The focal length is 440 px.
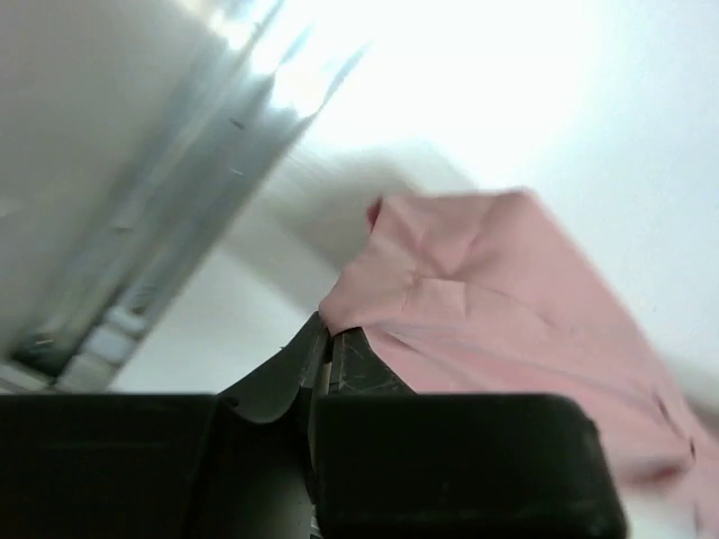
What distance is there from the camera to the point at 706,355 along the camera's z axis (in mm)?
389

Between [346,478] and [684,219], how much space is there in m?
0.393

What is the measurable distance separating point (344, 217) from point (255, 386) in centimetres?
21.3

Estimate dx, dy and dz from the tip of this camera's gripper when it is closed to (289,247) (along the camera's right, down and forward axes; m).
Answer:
(-0.035, -0.034, 0.141)

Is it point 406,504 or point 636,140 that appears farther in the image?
point 636,140

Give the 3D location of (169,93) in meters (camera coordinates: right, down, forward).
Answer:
(-0.105, -0.104, 0.252)

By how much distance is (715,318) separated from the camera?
0.372 meters

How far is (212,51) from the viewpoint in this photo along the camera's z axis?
0.806 ft

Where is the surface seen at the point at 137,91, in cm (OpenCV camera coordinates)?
(-12.1, -10.4, 24.9)

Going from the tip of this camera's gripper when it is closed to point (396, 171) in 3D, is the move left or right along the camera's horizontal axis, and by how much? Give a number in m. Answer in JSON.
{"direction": "right", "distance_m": 0.034}

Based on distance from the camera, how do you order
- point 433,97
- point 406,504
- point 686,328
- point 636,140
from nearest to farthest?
point 406,504 < point 433,97 < point 636,140 < point 686,328

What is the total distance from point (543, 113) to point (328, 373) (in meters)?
0.256

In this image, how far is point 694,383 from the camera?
401 millimetres

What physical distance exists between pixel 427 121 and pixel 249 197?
4.71 inches

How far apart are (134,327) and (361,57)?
9.26 inches

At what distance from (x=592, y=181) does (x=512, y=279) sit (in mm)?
101

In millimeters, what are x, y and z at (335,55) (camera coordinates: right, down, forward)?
(-9, -125, 250)

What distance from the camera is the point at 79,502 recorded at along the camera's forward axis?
0.029 metres

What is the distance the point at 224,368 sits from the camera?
31.9 centimetres

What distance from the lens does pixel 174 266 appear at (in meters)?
0.302

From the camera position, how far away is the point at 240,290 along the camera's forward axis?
0.297m

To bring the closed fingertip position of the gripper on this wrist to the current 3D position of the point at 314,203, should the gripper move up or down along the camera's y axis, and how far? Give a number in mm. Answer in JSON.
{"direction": "up", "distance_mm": 61}

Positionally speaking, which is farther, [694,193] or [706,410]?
[706,410]

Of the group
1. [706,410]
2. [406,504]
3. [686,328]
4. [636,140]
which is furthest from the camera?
[706,410]

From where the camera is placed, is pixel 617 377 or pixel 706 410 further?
pixel 706 410

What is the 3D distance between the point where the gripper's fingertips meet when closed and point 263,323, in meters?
0.171

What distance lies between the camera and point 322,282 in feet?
0.997
